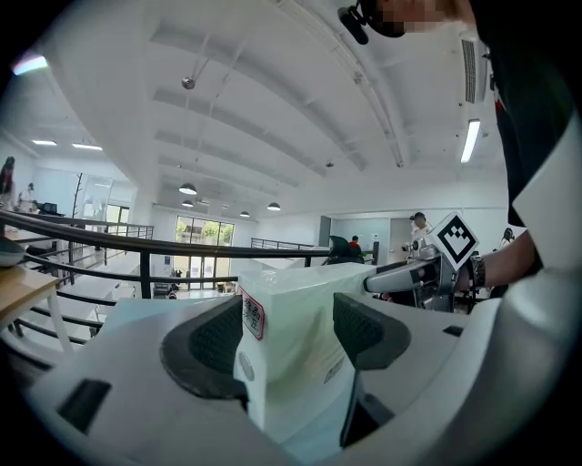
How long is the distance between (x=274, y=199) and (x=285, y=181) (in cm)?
189.1

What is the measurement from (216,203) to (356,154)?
6.185 metres

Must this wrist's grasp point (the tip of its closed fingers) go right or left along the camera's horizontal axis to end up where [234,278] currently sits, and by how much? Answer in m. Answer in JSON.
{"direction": "left", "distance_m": 0.420}

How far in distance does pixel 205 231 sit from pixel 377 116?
746.0 centimetres

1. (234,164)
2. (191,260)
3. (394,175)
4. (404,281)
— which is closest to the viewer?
(404,281)

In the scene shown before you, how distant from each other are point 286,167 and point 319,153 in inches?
55.99

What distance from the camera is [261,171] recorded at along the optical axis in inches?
187.73

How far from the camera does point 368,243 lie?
5.230m

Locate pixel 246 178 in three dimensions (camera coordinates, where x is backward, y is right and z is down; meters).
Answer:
(-5.518, -1.765, -2.131)

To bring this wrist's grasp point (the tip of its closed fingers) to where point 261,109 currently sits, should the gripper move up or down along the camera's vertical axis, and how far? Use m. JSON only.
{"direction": "up", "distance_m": 2.593}

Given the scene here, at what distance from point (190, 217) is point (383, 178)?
25.638 feet

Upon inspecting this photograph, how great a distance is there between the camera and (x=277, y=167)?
4.804 m

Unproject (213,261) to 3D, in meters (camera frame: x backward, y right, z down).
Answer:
(-7.273, -4.360, 1.916)

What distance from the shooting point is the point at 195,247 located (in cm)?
77.2

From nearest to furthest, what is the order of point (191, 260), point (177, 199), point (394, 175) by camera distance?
point (394, 175) < point (177, 199) < point (191, 260)

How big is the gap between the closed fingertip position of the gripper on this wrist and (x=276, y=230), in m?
6.802

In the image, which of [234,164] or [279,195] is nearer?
[234,164]

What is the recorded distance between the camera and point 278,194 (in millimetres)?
6957

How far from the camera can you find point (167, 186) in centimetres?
496.9

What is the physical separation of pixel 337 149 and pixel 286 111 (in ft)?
5.927

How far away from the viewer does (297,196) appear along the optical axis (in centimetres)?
611.0

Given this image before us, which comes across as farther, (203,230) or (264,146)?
(203,230)

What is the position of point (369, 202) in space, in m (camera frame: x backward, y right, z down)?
(-3.810, 2.496, -0.808)

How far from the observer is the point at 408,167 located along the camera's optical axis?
293.9 cm

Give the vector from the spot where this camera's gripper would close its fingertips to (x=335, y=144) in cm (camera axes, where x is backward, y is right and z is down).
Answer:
(-279.9, 112.1, -209.6)

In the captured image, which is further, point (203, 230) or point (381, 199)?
point (203, 230)

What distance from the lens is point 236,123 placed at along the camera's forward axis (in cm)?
264.5
